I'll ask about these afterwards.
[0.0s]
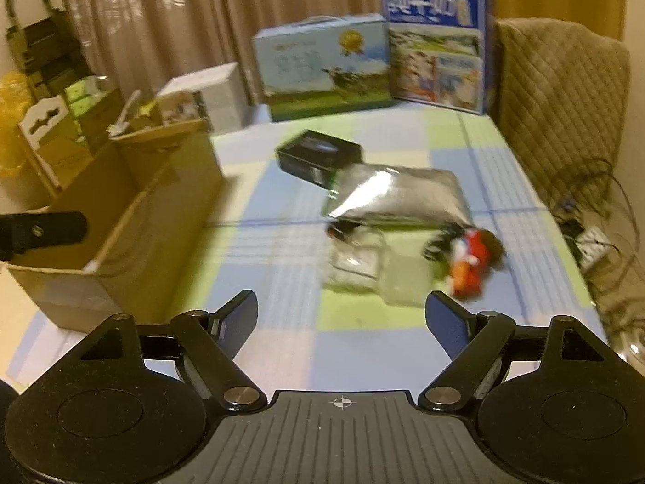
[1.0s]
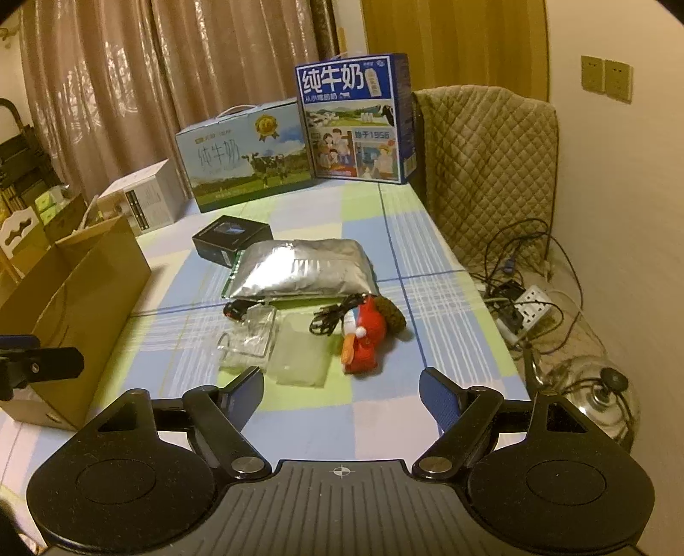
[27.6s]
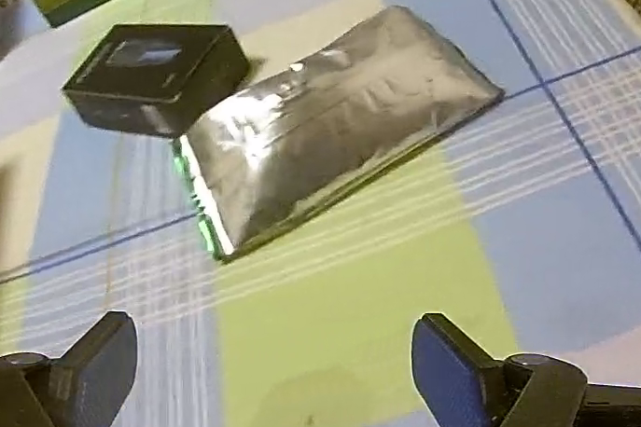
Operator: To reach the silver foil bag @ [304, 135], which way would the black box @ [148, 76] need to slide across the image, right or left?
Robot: Right
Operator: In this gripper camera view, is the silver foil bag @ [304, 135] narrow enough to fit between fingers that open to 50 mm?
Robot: Nope
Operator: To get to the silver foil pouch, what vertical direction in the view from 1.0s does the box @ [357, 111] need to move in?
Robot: Down
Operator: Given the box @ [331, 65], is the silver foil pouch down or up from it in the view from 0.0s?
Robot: Down
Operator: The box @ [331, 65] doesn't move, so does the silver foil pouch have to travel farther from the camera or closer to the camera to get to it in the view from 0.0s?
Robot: Farther
